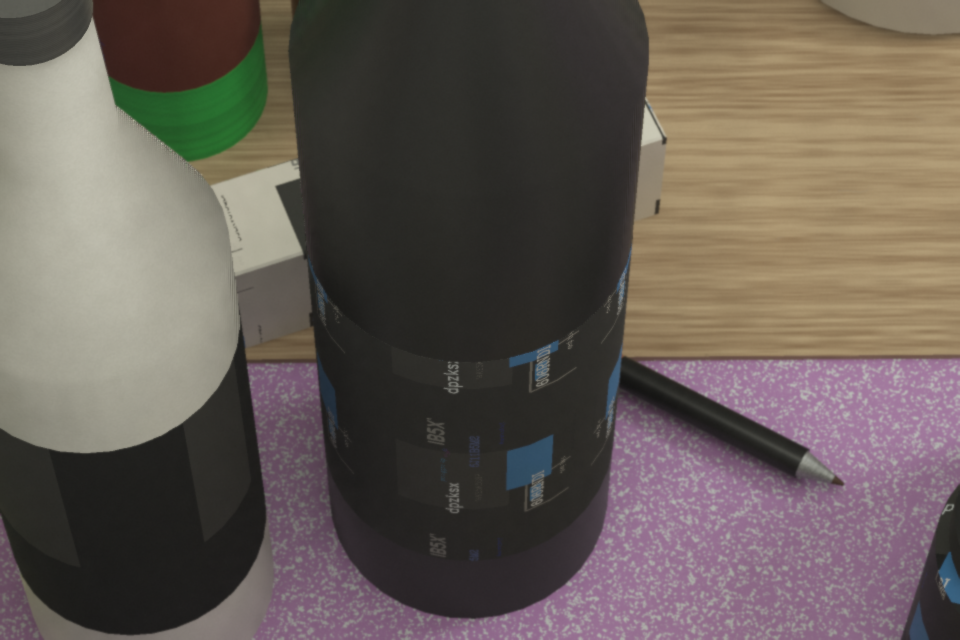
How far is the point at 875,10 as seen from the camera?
3.103ft

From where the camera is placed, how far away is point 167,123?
2.975ft

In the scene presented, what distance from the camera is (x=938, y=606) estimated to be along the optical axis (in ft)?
2.491

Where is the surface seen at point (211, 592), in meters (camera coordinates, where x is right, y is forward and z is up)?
(-0.078, 0.789, -0.079)

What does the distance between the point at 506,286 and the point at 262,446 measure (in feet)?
0.700

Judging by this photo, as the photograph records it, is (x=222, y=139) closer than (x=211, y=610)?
No

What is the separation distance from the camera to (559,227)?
665 mm

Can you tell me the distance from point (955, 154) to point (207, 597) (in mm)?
310

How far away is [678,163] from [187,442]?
0.888 ft

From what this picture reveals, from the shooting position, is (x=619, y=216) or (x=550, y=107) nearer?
(x=550, y=107)

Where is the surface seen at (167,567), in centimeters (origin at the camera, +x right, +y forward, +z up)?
(-8.7, 76.2, -6.9)

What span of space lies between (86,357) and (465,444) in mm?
125

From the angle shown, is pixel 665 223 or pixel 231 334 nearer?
pixel 231 334

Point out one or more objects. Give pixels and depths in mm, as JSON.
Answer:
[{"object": "pen", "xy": [722, 422], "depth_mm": 863}]

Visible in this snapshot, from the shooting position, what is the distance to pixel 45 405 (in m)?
0.680

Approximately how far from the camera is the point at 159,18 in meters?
0.859

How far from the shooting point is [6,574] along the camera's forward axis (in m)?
0.848

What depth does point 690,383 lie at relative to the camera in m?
0.885
